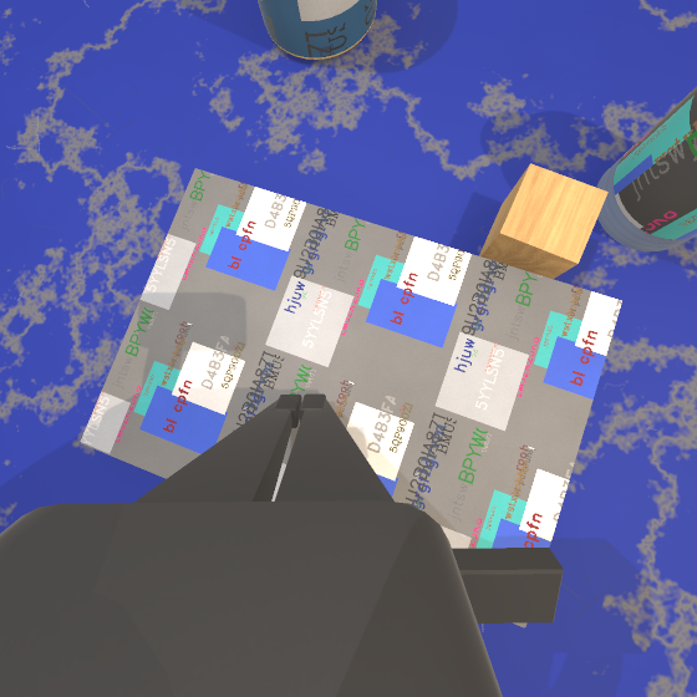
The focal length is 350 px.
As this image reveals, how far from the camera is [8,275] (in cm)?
20.3

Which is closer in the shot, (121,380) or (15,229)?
(121,380)

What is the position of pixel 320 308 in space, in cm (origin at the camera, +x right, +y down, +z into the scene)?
(-1.3, -1.9, 16.8)

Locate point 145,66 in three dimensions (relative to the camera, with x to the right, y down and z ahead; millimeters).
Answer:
(-123, -170, 213)

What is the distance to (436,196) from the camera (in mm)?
191

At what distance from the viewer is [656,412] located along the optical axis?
0.560 ft

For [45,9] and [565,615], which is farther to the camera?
[45,9]

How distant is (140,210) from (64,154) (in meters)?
0.062

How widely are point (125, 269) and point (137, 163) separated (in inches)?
2.50

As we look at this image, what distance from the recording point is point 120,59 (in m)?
0.215

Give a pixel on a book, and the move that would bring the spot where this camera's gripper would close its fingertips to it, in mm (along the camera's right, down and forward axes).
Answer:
(369, 335), offset (30, -30, 10)

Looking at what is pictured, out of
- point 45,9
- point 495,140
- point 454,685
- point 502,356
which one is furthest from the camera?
point 45,9

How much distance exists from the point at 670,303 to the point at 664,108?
0.106 meters

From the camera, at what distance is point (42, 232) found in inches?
8.06

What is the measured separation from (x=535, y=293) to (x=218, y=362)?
0.498 feet

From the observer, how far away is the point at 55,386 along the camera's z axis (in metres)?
0.193

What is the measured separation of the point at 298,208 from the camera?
17.5cm

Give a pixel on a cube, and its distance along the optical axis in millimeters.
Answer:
[544, 223], 150 millimeters

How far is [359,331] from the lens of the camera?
16.6 centimetres
